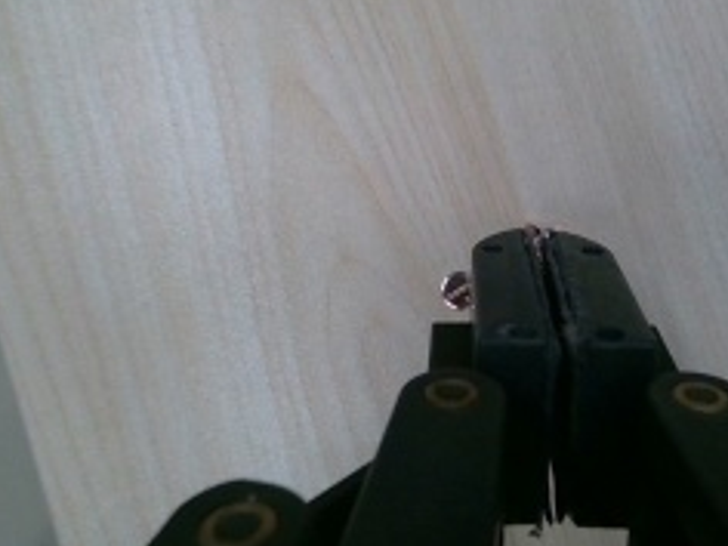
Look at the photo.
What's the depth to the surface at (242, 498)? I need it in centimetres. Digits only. 6.2
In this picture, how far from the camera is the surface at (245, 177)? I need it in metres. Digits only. 0.137
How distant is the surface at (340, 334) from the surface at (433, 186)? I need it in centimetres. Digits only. 3.4
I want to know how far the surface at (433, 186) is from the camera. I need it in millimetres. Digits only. 131
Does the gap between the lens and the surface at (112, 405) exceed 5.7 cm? yep
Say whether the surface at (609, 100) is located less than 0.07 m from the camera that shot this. nope
